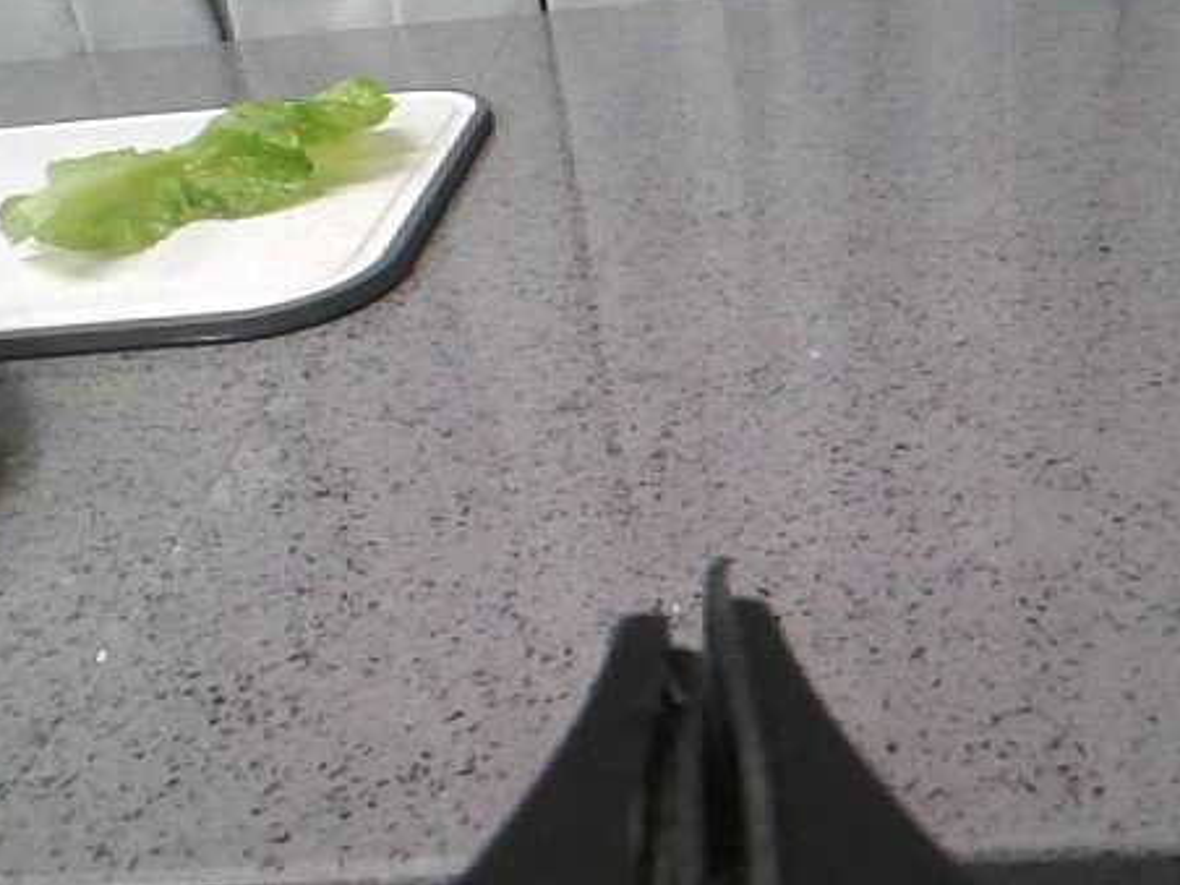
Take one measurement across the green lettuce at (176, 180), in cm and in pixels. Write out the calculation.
Physical size ≈ 13.8 cm
Edges: (4, 231), (385, 120)
Size in the image = √((385 - 4)² + (231 - 120)²) = 397 px
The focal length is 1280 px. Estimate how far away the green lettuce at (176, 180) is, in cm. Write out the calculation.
Depth = focal length × physical size / size in the image = 1280 × 13.8 / 397 = 44.5 cm
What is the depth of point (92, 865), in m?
0.210
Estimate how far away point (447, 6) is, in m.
0.773
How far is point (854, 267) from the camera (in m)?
0.388
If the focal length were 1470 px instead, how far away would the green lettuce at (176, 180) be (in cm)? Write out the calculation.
Depth = focal length × physical size / size in the image = 1470 × 13.8 / 397 = 51.1 cm
